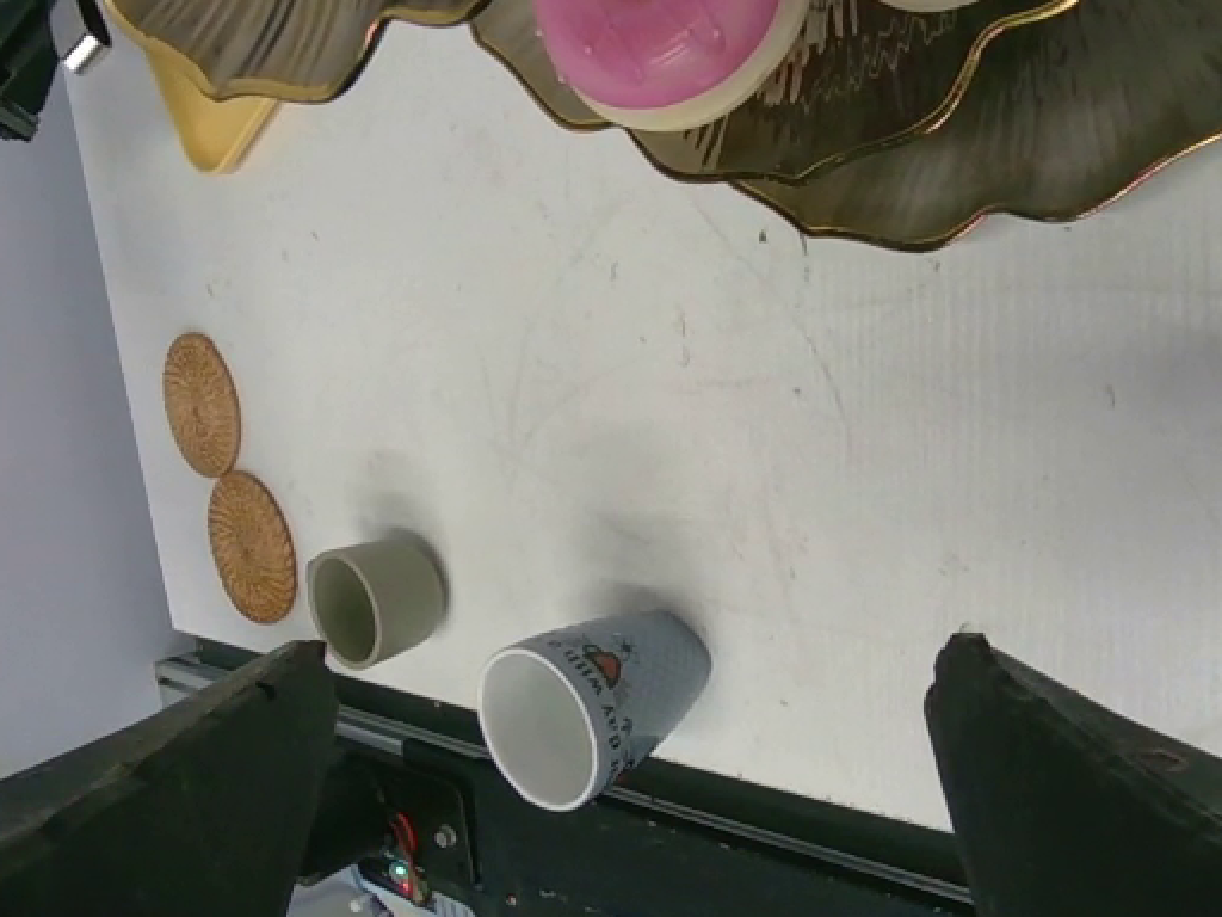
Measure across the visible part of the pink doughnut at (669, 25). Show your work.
Actual size ≈ 5.7 cm
Edges: (545, 41), (793, 41)
Size in pixels = 793 - 545 = 248 px
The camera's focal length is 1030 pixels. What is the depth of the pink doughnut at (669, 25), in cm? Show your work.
Depth = focal length · actual size / size in pixels = 1030 · 5.7 / 248 = 23.7 cm
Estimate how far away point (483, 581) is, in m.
0.550
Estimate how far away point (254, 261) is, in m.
0.627
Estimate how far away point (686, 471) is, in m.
0.445
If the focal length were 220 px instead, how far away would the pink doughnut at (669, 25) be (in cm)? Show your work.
Depth = focal length · actual size / size in pixels = 220 · 5.7 / 248 = 5.1 cm
